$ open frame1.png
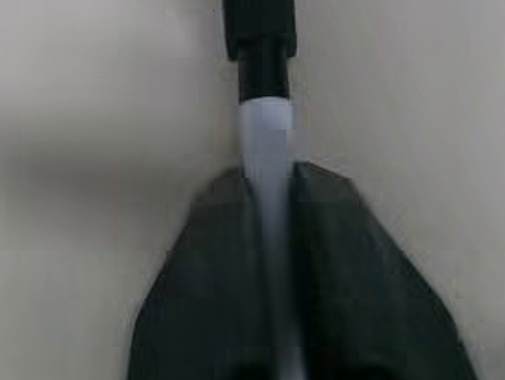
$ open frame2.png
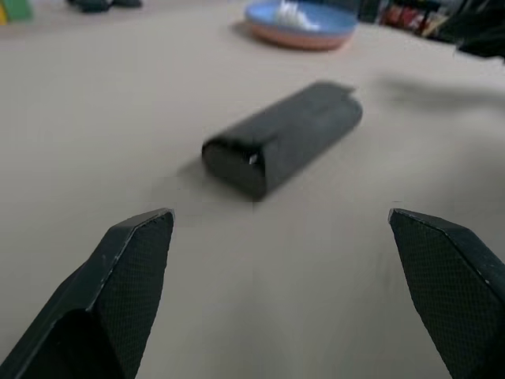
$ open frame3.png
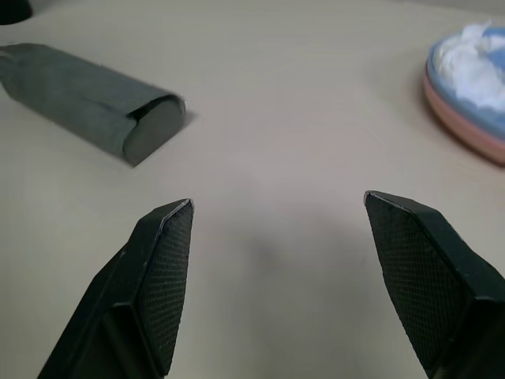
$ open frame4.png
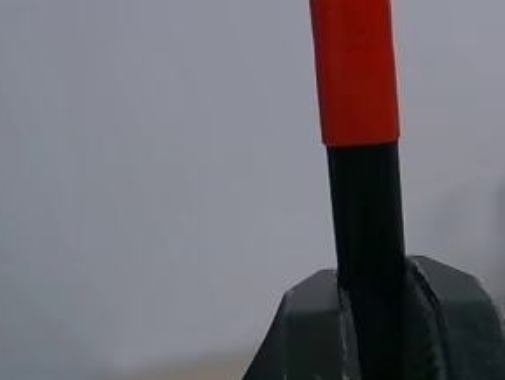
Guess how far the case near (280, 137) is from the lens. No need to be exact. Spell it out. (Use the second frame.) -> Twenty-one centimetres
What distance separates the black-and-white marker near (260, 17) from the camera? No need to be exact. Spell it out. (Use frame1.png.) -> Ten centimetres
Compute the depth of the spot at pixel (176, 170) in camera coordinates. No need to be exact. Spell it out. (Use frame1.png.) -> Ten centimetres
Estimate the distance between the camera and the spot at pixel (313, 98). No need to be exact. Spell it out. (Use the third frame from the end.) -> Twenty-eight centimetres
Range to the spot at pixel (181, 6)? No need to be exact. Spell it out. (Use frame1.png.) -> Eleven centimetres
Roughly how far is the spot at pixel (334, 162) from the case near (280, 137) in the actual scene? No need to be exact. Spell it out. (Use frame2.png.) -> Seven centimetres
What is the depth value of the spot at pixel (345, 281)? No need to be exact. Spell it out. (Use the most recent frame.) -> Nine centimetres
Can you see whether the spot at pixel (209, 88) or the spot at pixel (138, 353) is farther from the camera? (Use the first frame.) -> The spot at pixel (209, 88)
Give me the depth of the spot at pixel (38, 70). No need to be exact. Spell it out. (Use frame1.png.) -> Eleven centimetres
